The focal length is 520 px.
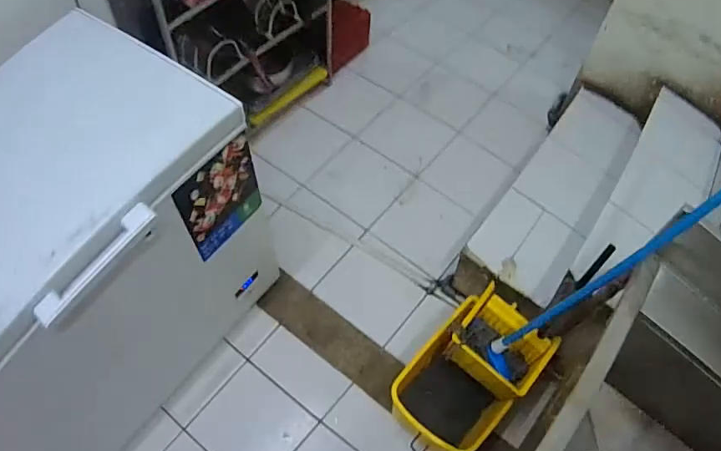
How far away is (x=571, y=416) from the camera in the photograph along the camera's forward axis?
0.71 m

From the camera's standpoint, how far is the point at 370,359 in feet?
5.13

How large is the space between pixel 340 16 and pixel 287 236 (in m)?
0.90

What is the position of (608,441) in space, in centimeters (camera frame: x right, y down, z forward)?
(56.6, 47.0, 98.9)

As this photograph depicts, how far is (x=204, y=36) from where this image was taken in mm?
1508

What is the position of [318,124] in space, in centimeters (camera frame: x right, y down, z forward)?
(-16.0, -39.7, 198.1)

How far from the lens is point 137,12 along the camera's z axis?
4.189ft

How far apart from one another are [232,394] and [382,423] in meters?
0.47

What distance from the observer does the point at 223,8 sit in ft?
4.94

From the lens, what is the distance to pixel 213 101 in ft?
2.86

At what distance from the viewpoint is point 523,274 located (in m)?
1.43

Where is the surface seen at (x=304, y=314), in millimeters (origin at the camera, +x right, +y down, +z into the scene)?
(-178, 282, 1614)

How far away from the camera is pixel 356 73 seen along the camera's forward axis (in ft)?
6.83

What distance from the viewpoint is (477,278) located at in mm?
1486
